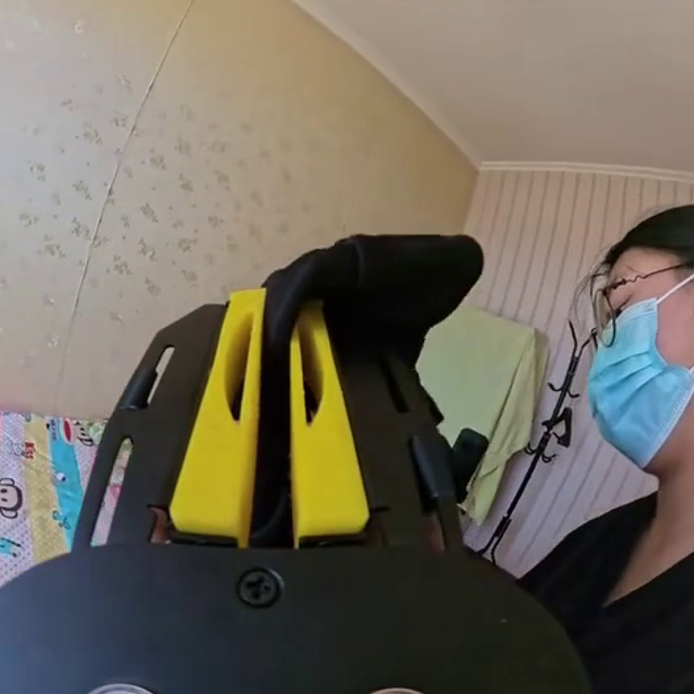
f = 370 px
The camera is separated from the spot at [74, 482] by 0.928 m.
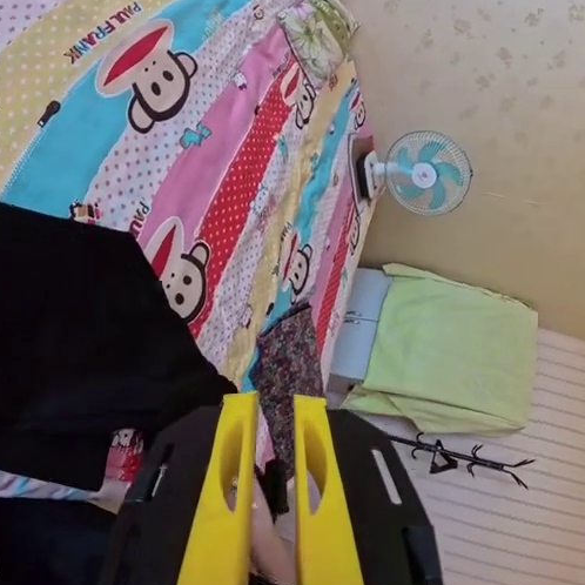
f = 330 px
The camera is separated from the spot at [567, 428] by 1.430 m.
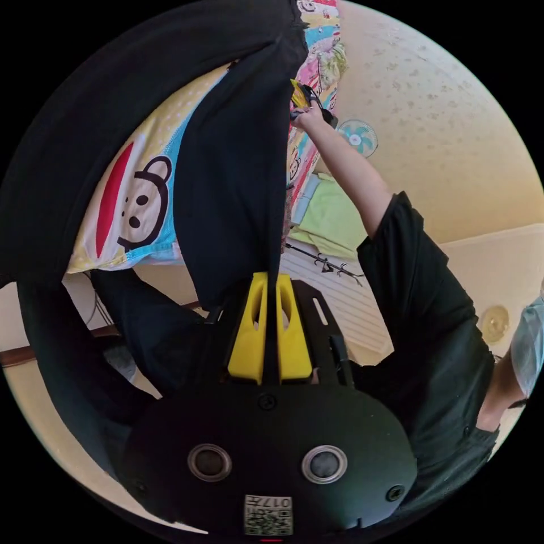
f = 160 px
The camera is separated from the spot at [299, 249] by 1.995 m.
